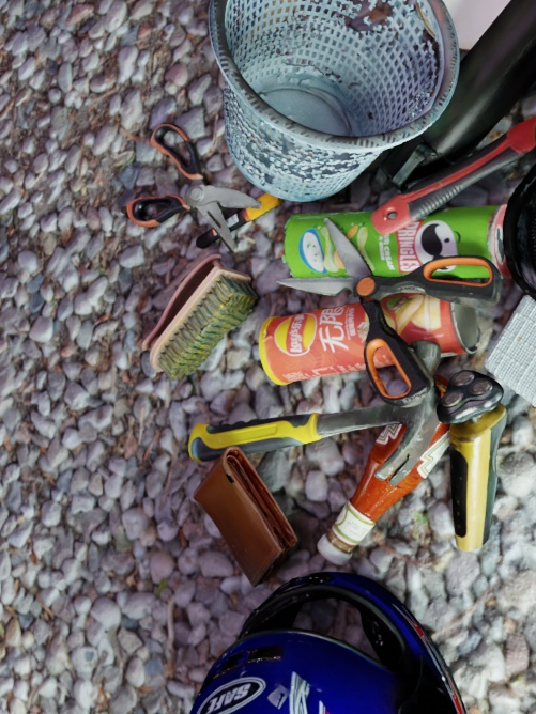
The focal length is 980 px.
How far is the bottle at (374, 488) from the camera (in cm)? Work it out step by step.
Opposite edges: (439, 421), (329, 562)
Real size parallel to the image plane ≈ 17.0 cm
Size in the image = √((439 - 329)² + (562 - 421)²) = 179 px
Depth = focal length × real size / size in the image = 980 × 17.0 / 179 = 93.1 cm
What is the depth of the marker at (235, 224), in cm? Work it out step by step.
Opposite edges: (195, 243), (274, 196)
Real size parallel to the image plane ≈ 10.3 cm
Size in the image = √((274 - 195)² + (243 - 196)²) = 92 px
Depth = focal length × real size / size in the image = 980 × 10.3 / 92 = 109.7 cm
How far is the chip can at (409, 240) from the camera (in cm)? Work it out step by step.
Opposite edges: (283, 245), (502, 239)
Real size parallel to the image plane ≈ 21.5 cm
Size in the image = √((502 - 283)² + (245 - 239)²) = 219 px
Depth = focal length × real size / size in the image = 980 × 21.5 / 219 = 96.2 cm
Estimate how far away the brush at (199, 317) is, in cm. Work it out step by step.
Opposite edges: (248, 275), (155, 370)
Real size parallel to the image plane ≈ 14.6 cm
Size in the image = √((248 - 155)² + (370 - 275)²) = 133 px
Depth = focal length × real size / size in the image = 980 × 14.6 / 133 = 107.6 cm
